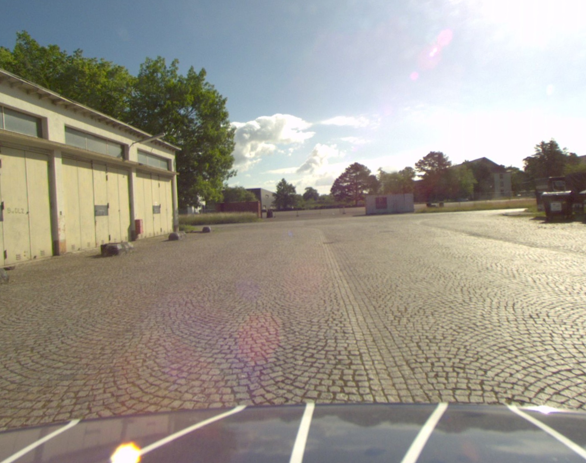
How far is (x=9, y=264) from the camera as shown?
12.1 meters

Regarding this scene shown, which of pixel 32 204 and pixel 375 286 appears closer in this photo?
pixel 375 286

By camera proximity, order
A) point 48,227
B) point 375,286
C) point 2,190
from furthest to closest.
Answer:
point 48,227 > point 2,190 > point 375,286

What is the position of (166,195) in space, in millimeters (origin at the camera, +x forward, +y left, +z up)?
(24688, 7757, 2303)

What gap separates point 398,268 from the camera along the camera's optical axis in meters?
9.44

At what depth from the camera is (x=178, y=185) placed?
29.0 m

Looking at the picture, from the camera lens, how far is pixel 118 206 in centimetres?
1870

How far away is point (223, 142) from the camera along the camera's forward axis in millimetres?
30002

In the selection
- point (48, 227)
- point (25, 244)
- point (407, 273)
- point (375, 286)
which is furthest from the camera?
point (48, 227)

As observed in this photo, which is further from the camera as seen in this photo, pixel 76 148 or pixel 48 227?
pixel 76 148

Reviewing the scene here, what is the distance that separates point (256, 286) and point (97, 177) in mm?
12034

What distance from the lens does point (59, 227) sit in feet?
46.7

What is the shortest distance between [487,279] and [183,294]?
583 centimetres

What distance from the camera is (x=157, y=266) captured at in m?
11.7

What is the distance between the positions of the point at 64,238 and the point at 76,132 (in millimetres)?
4267

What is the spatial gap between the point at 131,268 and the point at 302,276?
5287 mm

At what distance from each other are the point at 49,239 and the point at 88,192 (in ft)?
9.96

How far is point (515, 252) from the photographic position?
10.8 m

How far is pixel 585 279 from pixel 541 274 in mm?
758

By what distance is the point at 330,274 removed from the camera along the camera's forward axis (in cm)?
941

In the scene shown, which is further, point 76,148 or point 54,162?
point 76,148

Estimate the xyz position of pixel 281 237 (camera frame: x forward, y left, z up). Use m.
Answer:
(20.58, 0.55, -0.26)

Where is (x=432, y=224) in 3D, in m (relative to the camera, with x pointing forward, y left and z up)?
(23.44, -8.50, 0.45)
